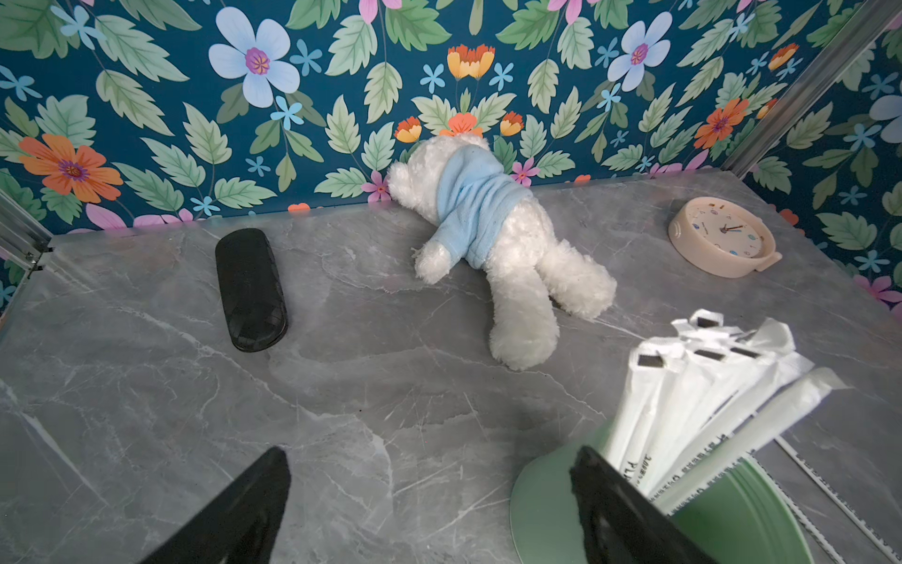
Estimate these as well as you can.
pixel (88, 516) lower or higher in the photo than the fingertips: lower
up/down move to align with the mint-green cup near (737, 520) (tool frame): 9 centimetres down
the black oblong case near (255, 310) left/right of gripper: left
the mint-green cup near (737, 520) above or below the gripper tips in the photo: below
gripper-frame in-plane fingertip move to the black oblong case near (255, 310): 20 centimetres left, then 9 centimetres down
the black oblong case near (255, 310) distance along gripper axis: 23 centimetres
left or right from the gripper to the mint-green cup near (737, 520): right
